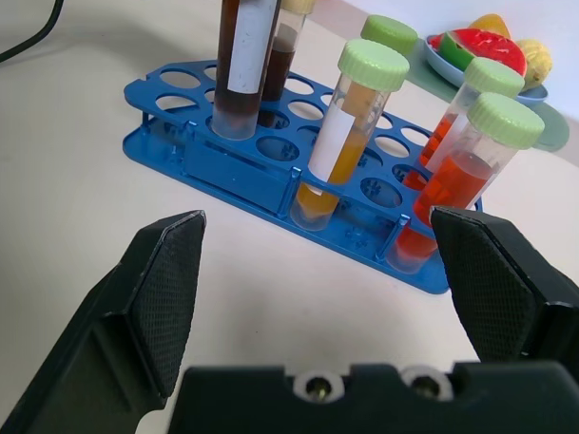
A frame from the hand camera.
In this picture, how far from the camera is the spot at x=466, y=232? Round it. ~0.08 metres
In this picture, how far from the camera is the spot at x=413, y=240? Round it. ~0.23 metres
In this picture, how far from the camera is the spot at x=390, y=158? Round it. ~0.26 metres
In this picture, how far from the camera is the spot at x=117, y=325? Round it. ~0.06 metres
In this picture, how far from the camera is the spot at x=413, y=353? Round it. ~0.21 metres
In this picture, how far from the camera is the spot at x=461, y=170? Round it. ~0.20 metres
